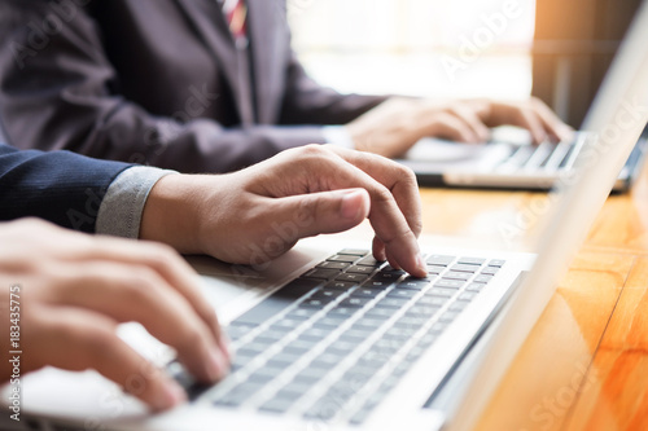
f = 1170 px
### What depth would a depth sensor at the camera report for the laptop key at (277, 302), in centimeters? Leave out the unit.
65.4

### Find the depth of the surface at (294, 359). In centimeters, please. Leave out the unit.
56.9

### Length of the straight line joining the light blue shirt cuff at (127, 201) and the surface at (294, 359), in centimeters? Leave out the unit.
25.0

